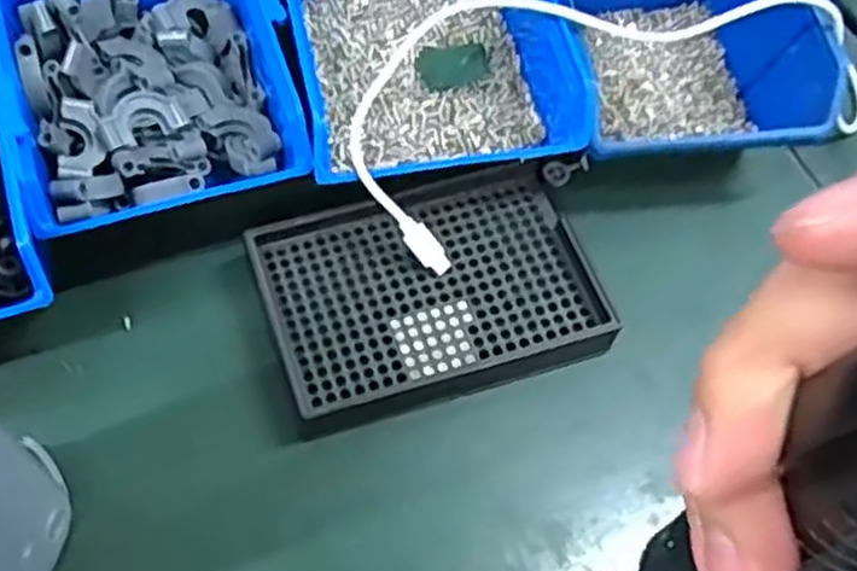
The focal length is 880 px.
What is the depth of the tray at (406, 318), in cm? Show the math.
Edges: (274, 344), (584, 253)
Actual size ≈ 13.7 cm
Apparent size = √((584 - 274)² + (344 - 253)²) = 323 px
Depth = focal length × actual size / apparent size = 880 × 13.7 / 323 = 37.3 cm
